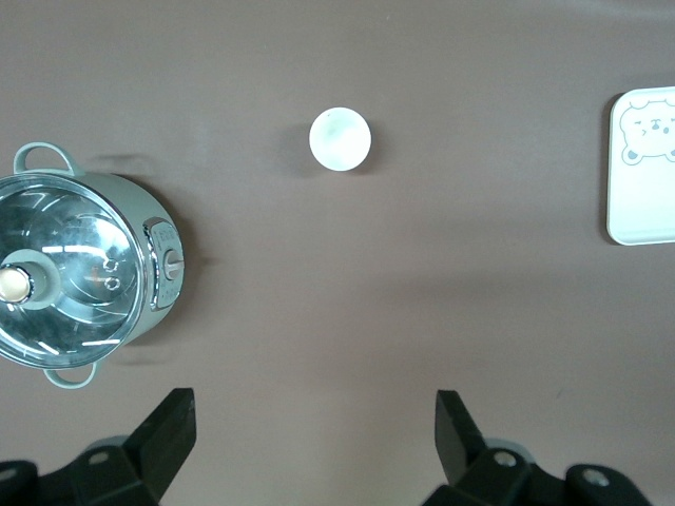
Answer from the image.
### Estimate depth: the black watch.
I can't see the black watch here.

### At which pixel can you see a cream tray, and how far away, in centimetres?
<639, 200>, 60.0 centimeters

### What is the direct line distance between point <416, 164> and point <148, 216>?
~37.5 centimeters

